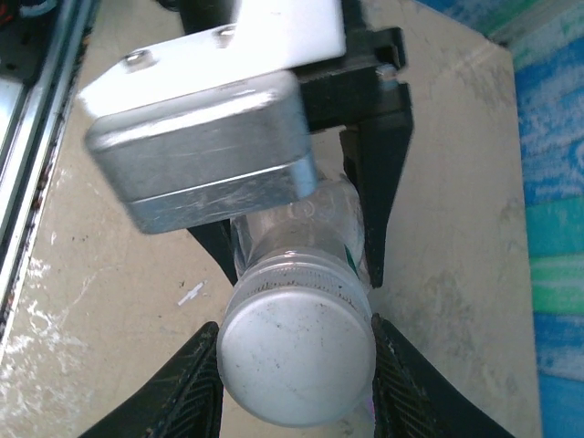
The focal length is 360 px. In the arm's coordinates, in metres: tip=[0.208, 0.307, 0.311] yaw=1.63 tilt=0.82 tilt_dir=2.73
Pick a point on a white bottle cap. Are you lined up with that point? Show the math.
White bottle cap: at (296, 360)
Where the gripper would land, going straight down: (297, 338)
Error right in the picture ≈ -0.005 m
Error up in the picture ≈ -0.004 m
Picture right, in the arm's axes = (cos(yaw), sin(yaw)) = (cos(1.63), sin(1.63)) = (-0.059, 0.998)
Picture up, in the arm's axes = (-sin(yaw), cos(yaw)) = (-0.998, -0.059)
Move = error right × picture right + error up × picture up = -0.005 × (-0.059, 0.998) + (-0.004) × (-0.998, -0.059) = (0.004, -0.005) m
Target = tip + move = (0.208, 0.307) + (0.004, -0.005) = (0.212, 0.302) m
Distance to move = √(0.004² + (-0.005)²) = 0.006 m
Lined up (within 0.02 m)? 0.006 < 0.02, so yes
